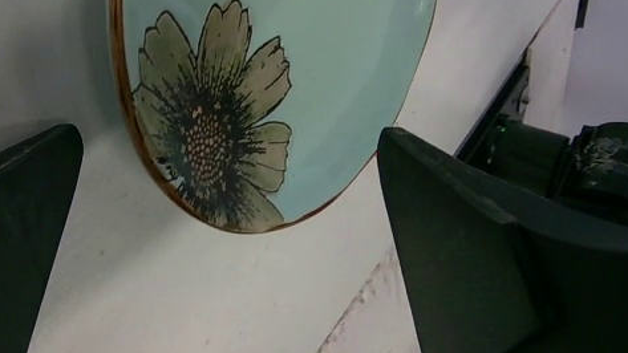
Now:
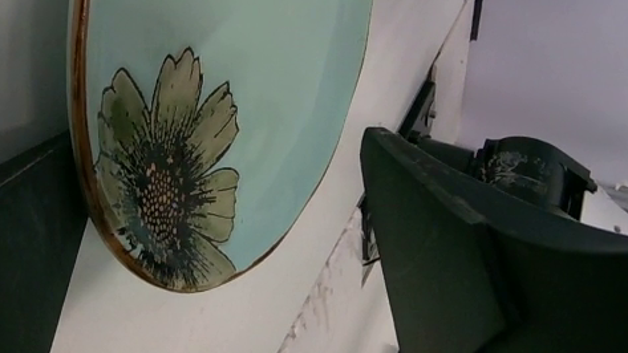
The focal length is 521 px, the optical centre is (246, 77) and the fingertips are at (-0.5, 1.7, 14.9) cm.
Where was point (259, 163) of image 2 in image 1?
[311, 122]
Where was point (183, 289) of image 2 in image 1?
[225, 228]
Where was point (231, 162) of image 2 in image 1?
[283, 117]
